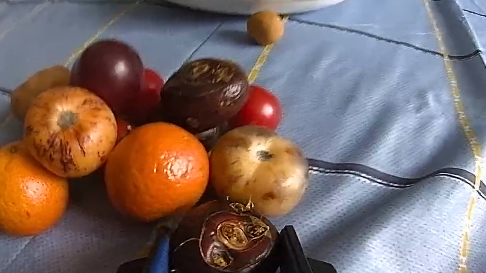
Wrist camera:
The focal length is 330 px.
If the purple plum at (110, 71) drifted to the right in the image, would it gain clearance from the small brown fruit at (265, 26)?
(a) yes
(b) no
b
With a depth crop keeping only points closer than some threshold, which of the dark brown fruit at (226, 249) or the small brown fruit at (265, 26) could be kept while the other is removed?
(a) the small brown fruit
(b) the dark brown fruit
b
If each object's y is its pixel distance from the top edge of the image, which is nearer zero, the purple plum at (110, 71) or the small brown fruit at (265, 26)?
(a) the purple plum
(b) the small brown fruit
b
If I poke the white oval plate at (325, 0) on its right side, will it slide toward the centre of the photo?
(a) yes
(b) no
a
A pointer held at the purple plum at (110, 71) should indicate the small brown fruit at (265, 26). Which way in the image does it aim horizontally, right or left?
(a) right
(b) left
a
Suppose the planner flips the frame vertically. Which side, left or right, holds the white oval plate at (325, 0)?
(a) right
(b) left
a
